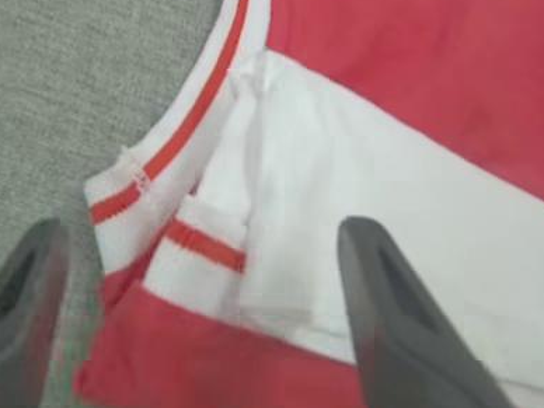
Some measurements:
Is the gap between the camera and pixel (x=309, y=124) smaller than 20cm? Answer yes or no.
Yes

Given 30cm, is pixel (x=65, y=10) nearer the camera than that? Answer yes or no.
Yes

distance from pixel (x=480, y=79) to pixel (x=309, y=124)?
distance from pixel (x=480, y=79) to pixel (x=309, y=124) is roughly 9.3cm

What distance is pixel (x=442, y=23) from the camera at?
Pixel (x=442, y=23) appears at a camera distance of 22.4cm.

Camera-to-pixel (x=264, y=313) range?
Seen from the camera, pixel (x=264, y=313) lies at a depth of 12.4cm.

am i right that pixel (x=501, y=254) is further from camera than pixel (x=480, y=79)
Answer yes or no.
No

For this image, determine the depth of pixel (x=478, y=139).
The estimated depth of pixel (x=478, y=139) from the camera is 20.2cm.

